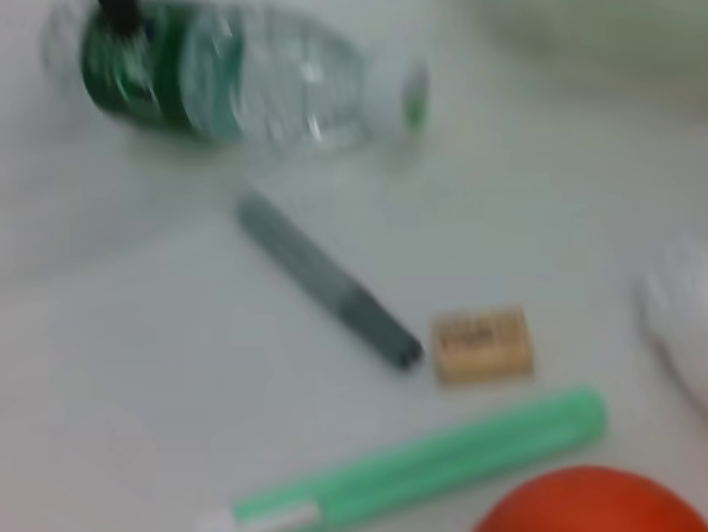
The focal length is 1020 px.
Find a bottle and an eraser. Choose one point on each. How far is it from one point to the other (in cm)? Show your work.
Bottle: at (216, 71), depth ≈ 42.3 cm
Eraser: at (481, 345), depth ≈ 33.4 cm
Gap in the image plane ≈ 14.3 cm
Depth gap = 42.3 - 33.4 = 8.9 cm
Total distance = √(gap in the image plane² + depth gap²) = √(14.3² + 8.9²) = 16.8 cm
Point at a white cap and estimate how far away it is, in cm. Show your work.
Position in the image: (396, 85)
Edge pixels: (394, 137), (398, 61)
Size in pixels = √((398 - 394)² + (137 - 61)²) = 76 px
Real size ≈ 3.1 cm
Distance = focal length × real size / size in pixels = 1020 × 3.1 / 76 = 41.6 cm
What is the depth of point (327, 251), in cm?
39.5
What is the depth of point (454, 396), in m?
0.33
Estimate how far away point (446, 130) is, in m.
0.44
